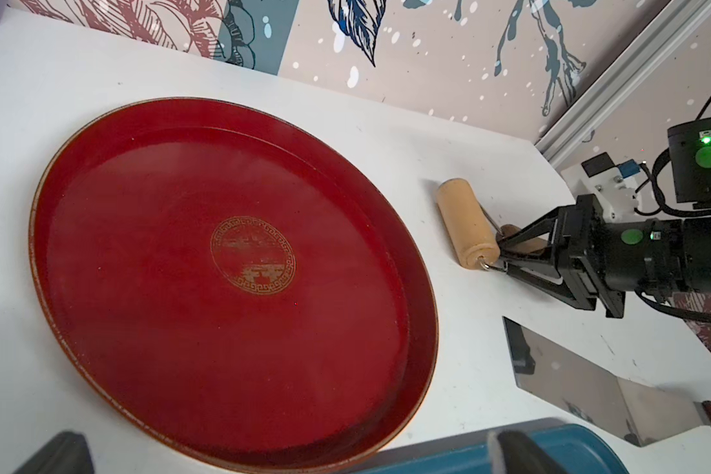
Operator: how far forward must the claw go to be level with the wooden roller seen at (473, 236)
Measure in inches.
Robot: 12.5in.
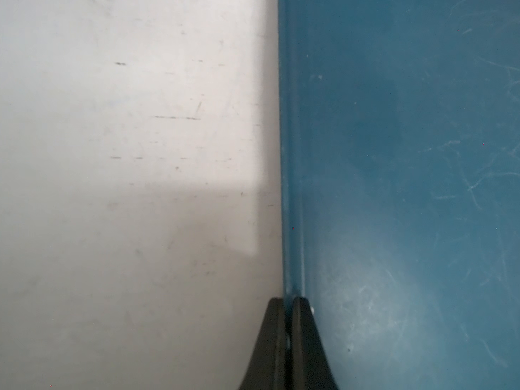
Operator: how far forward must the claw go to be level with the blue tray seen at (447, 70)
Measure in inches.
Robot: 2.3in.
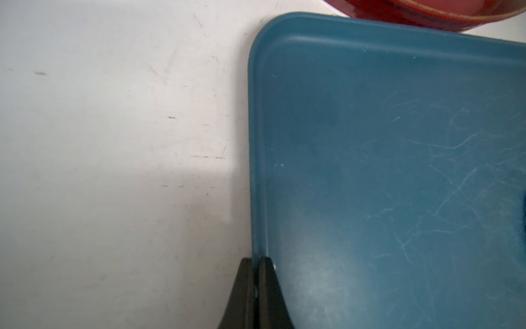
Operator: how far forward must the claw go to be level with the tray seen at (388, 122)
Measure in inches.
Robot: 2.1in.
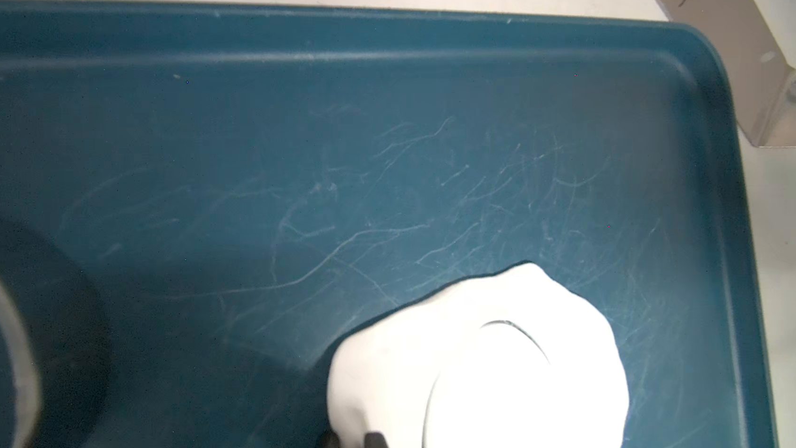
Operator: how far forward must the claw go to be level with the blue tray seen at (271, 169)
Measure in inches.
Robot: 1.5in.
